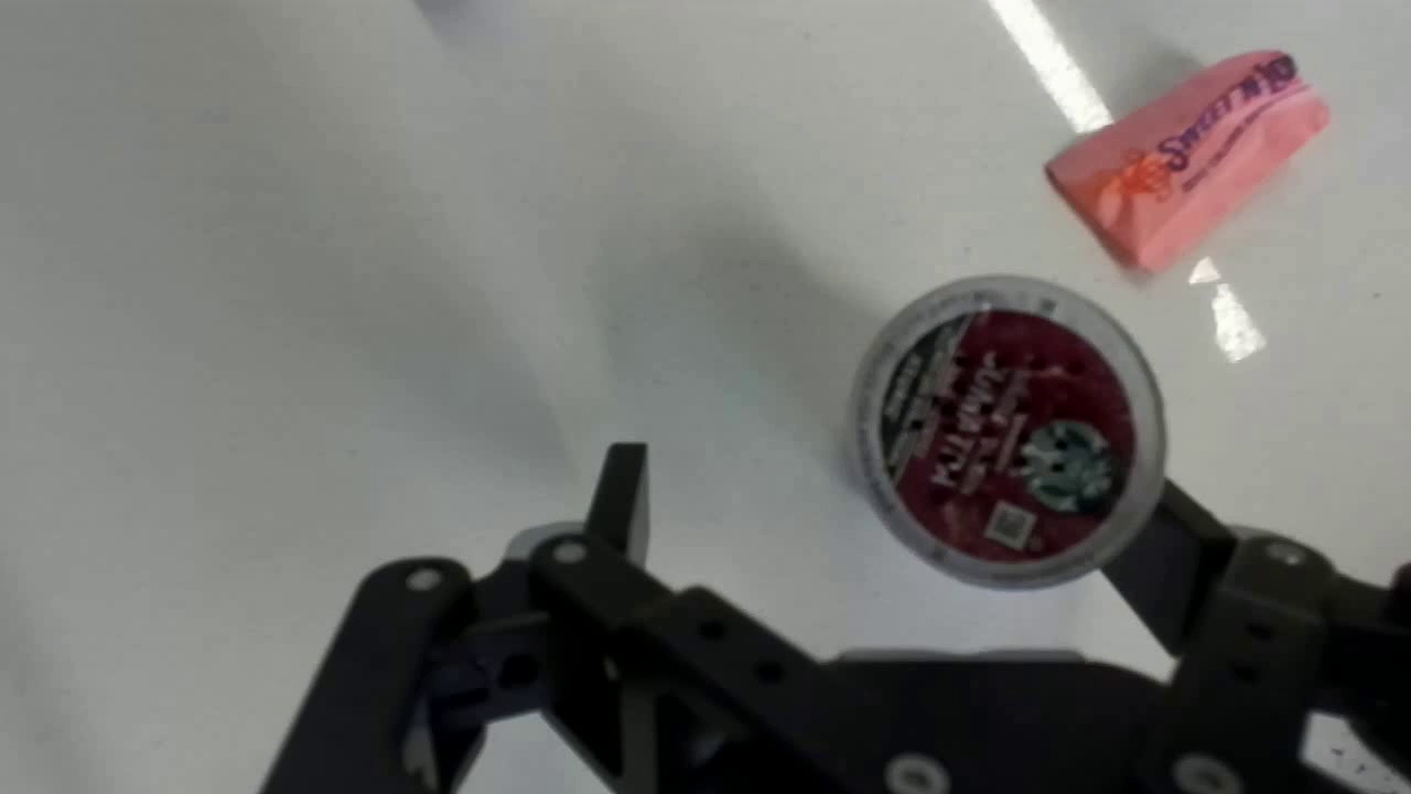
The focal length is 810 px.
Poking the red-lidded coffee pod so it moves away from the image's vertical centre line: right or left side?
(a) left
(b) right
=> (a)
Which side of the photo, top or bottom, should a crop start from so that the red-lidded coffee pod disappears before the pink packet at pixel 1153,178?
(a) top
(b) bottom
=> (b)
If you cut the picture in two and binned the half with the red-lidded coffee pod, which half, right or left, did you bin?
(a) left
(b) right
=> (b)
